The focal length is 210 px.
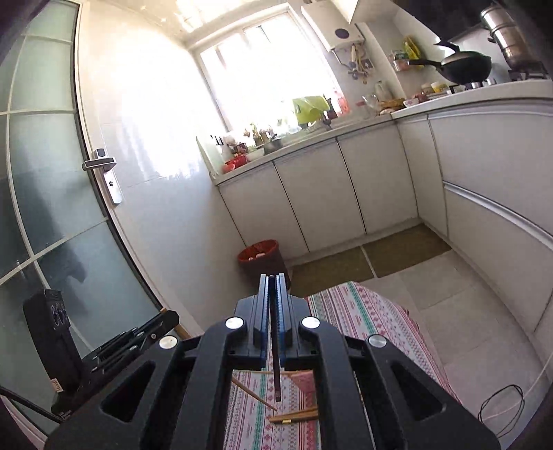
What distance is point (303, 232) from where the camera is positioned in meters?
1.377

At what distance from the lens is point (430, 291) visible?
0.740 m

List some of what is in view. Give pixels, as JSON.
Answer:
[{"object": "thin dark chopstick", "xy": [277, 363]}]

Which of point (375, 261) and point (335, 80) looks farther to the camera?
point (335, 80)

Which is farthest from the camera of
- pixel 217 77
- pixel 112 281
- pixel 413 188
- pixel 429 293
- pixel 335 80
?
pixel 217 77

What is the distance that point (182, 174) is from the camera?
0.973m

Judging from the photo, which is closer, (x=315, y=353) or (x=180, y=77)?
(x=315, y=353)

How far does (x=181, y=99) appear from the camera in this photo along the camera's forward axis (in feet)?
3.625

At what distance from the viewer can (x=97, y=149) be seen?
420 millimetres

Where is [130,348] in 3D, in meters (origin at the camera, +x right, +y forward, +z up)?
(-0.119, 0.127, -0.100)

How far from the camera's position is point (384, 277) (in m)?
0.995

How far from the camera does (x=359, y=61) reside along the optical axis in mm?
1243

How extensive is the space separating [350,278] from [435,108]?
0.970 m

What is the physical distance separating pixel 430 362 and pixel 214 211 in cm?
121.1

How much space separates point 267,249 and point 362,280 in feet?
2.036

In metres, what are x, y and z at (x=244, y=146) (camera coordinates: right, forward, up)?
(-0.248, 1.778, 0.731)

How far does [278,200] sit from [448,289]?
1085 millimetres

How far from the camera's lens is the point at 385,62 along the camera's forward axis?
106.2cm
